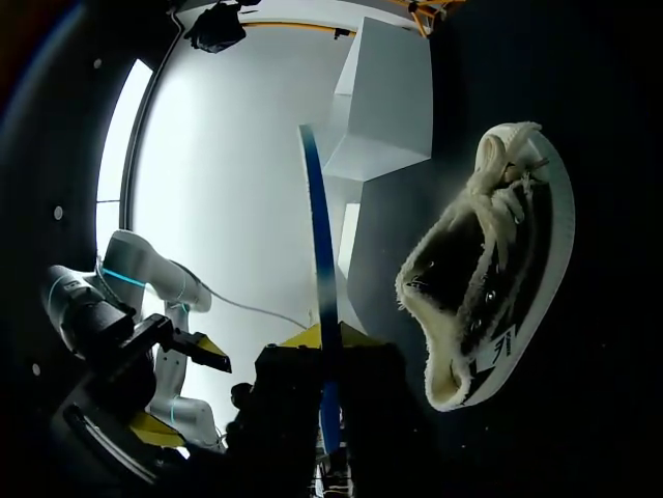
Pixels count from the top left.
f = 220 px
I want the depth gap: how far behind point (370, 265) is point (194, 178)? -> 0.8 meters
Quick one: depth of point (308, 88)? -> 1.3 meters
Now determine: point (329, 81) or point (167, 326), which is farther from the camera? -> Point (329, 81)
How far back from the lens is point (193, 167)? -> 1.3 meters
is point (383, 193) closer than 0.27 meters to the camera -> No
